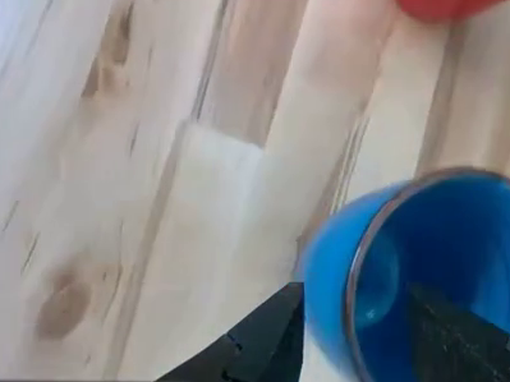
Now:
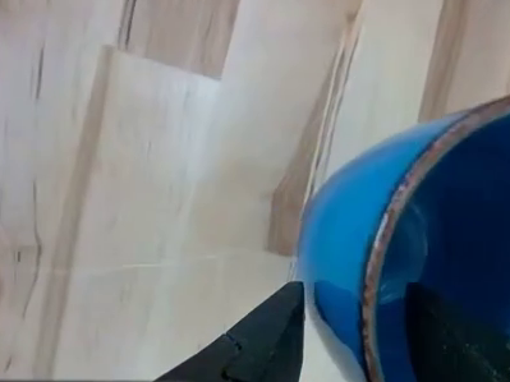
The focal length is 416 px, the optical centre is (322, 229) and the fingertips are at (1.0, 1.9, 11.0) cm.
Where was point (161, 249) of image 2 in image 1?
[211, 277]
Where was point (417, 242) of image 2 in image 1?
[392, 271]
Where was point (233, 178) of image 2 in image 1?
[269, 224]
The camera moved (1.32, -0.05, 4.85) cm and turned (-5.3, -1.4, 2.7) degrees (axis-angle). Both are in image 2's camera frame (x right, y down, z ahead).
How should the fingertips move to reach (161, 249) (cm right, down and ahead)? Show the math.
Same point in image 1: (211, 277)
Lens distortion: small
With the camera's turn undone = (211, 277) rotated by (5.3, 1.4, -2.7) degrees = (224, 243)
Disparity in x = 224 − 161 = 63 px
Pixels from centre = 224 − 322 = -98 px
Depth = (focal length × move right − pixels from centre × move ahead) / disparity = (416 × 1.32 − (-98) × 4.85) / 63 = (549.12 − (-475.3)) / 63 = 1024.42 / 63 = 16.3 cm
Right of the camera = (x − centre x) × depth / focal length = (161 − 322) × 16.3 / 416 = -6.3 cm
Down from the camera = (y − centre y) × depth / focal length = (249 − 229) × 16.3 / 416 = 0.8 cm
Offset = (right, down, depth) − fingertips = (-6.3, 0.8, 16.3) − (1.0, 1.9, 11.0) = (-7.3, -1.1, 5.3) cm
Between the fingers? no
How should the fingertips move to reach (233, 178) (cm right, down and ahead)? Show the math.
Same point in image 1: (269, 224)
Lens distortion: small
With the camera's turn undone = (269, 224) rotated by (5.3, 1.4, -2.7) degrees = (278, 188)
Disparity in x = 278 − 233 = 45 px
Pixels from centre = 278 − 322 = -44 px
Depth = (focal length × move right − pixels from centre × move ahead) / disparity = (416 × 1.32 − (-44) × 4.85) / 45 = (549.12 − (-213.4)) / 45 = 762.52 / 45 = 16.9 cm
Right of the camera = (x − centre x) × depth / focal length = (233 − 322) × 16.9 / 416 = -3.6 cm
Down from the camera = (y − centre y) × depth / focal length = (178 − 229) × 16.9 / 416 = -2.1 cm
Offset = (right, down, depth) − fingertips = (-3.6, -2.1, 16.9) − (1.0, 1.9, 11.0) = (-4.6, -4.0, 5.9) cm
Between the fingers? no
